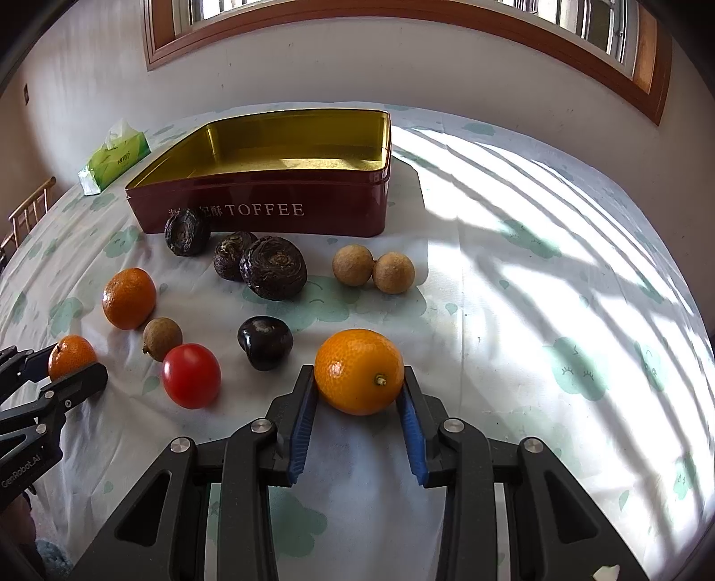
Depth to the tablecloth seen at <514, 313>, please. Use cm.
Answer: 15.2
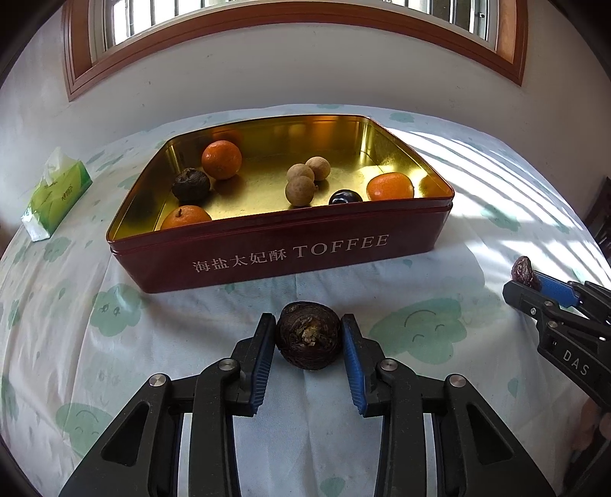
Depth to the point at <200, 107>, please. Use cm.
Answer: 49.8
